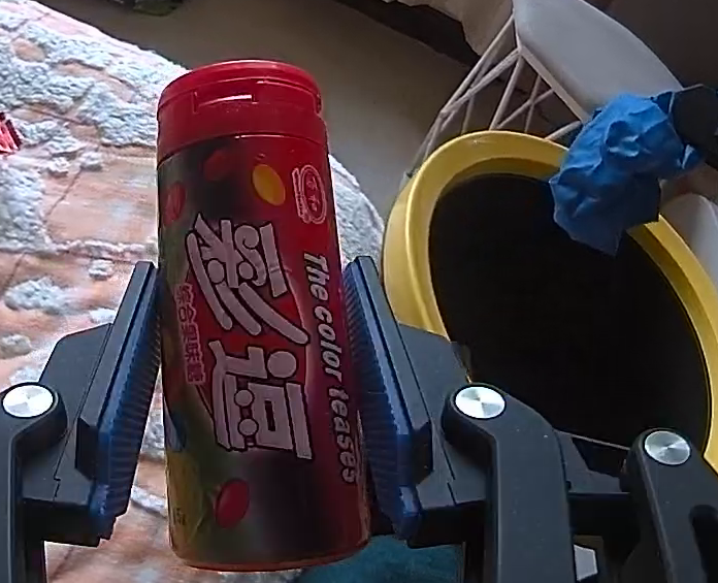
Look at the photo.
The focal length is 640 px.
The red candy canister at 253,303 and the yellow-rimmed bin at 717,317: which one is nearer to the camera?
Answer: the red candy canister
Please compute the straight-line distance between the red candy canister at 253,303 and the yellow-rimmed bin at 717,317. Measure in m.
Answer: approximately 0.413m
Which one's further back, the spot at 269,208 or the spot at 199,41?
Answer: the spot at 199,41
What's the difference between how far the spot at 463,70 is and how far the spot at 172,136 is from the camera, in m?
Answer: approximately 1.381m
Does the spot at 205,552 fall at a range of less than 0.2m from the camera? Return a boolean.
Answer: true
